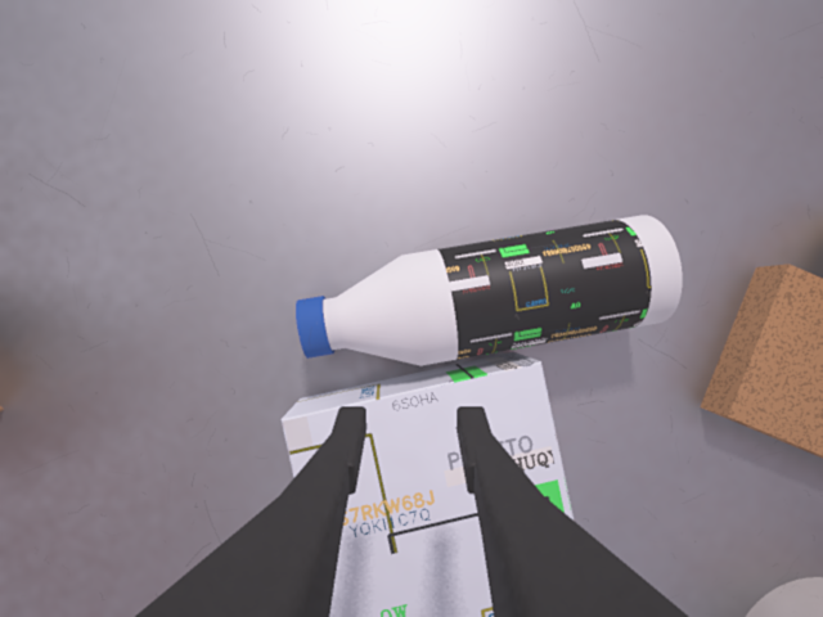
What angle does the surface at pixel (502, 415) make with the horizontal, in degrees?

0 degrees

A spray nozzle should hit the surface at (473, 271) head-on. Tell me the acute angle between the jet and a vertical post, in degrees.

28 degrees

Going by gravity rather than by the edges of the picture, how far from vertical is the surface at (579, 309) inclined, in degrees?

64 degrees

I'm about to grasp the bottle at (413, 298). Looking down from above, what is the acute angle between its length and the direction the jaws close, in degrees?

10 degrees

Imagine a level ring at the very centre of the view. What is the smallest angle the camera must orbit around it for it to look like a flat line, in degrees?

87 degrees

